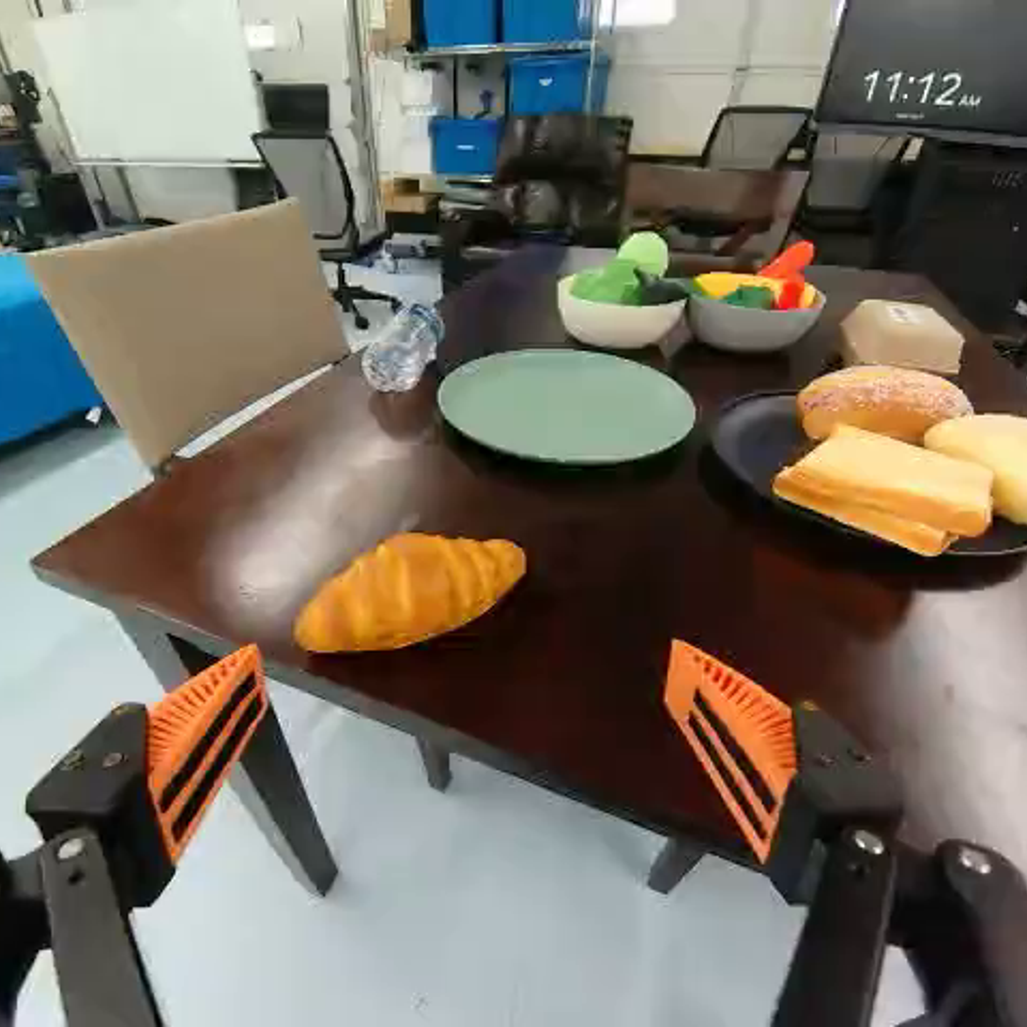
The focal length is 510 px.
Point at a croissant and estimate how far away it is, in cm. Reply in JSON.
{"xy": [414, 589], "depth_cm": 28.4}
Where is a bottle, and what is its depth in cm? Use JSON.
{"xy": [399, 351], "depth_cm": 54.0}
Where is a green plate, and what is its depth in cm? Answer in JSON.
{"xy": [538, 405], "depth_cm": 53.5}
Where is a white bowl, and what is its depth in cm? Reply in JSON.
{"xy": [608, 326], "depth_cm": 63.6}
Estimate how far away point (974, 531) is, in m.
0.320
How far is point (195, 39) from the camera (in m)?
3.123
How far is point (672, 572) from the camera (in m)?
0.352
